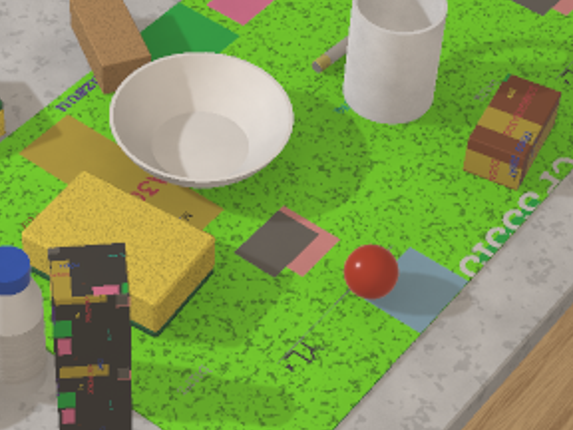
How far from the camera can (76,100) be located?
52.67 inches

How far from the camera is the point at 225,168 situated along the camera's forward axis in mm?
1293

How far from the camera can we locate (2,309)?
1.086 meters

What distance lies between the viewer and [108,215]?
3.968ft

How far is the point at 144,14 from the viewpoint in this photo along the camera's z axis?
141.3 cm

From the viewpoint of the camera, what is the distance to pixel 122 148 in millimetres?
1255

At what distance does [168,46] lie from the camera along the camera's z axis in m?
1.385

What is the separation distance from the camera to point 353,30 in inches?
51.24

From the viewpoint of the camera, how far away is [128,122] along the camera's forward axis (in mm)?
1297
